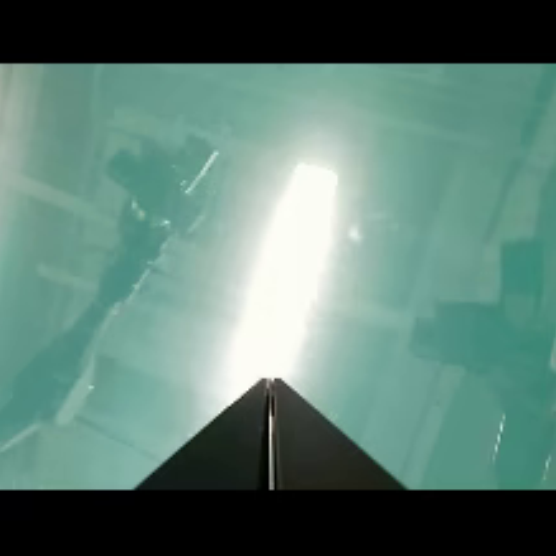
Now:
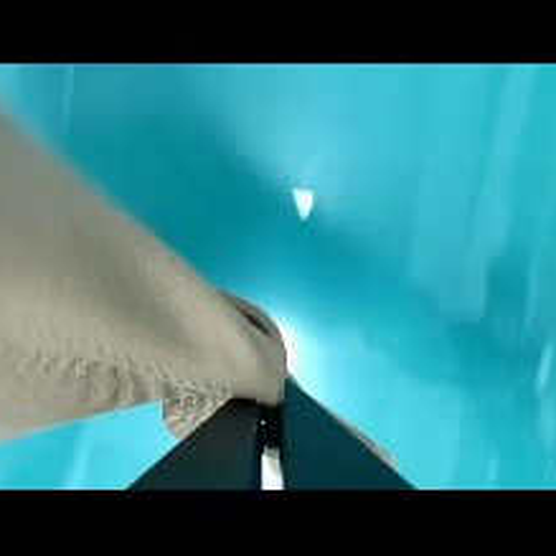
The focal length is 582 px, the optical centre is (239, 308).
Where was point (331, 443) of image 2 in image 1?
on the gripper
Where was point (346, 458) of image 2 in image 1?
on the gripper
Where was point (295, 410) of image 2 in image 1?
on the gripper
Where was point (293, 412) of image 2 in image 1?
on the gripper
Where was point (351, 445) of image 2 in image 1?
on the gripper
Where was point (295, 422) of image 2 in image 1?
on the gripper
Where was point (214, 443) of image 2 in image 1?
on the gripper
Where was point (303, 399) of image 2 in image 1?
on the gripper
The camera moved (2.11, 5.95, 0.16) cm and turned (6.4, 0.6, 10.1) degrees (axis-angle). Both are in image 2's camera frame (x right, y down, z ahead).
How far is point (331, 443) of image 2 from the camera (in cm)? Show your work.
Match in image 1: it moves with the camera, so can't triangulate
Estimated depth ≈ 12.4 cm
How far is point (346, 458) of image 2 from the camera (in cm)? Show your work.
Match in image 1: it moves with the camera, so can't triangulate
Estimated depth ≈ 11.7 cm
